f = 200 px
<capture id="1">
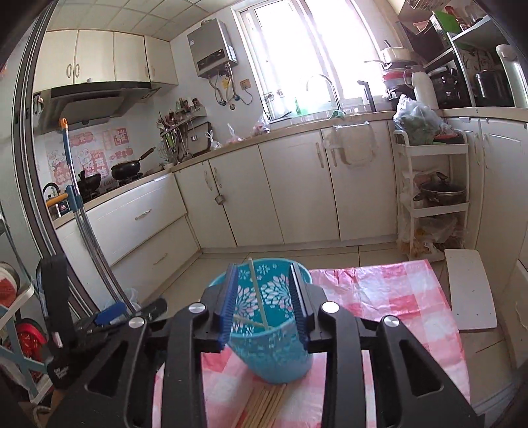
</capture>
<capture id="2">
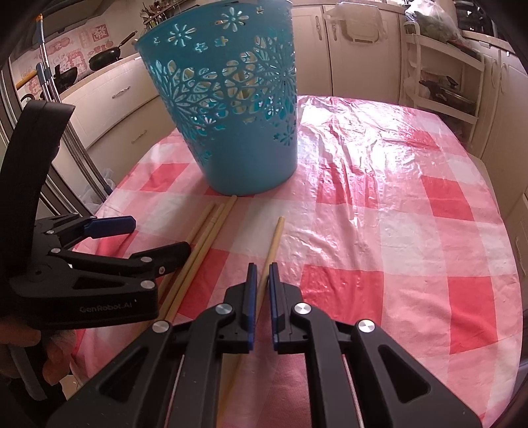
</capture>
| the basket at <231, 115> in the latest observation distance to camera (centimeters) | 11.6 |
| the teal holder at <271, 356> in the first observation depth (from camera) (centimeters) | 17.4 |
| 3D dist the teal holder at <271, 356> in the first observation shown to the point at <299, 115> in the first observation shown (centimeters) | 159.4 |
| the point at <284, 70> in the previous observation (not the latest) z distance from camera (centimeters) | 136.8 |
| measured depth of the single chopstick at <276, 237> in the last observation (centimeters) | 14.2 |
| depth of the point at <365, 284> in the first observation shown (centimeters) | 34.6 |
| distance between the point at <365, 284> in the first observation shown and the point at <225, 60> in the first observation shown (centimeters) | 175.2 |
